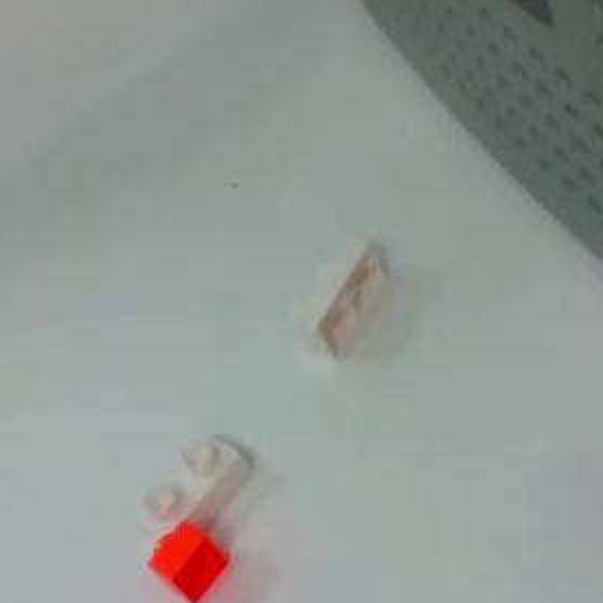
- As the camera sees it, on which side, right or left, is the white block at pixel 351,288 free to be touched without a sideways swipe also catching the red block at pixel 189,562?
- right
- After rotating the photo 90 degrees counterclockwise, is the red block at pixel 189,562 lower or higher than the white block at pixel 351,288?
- lower
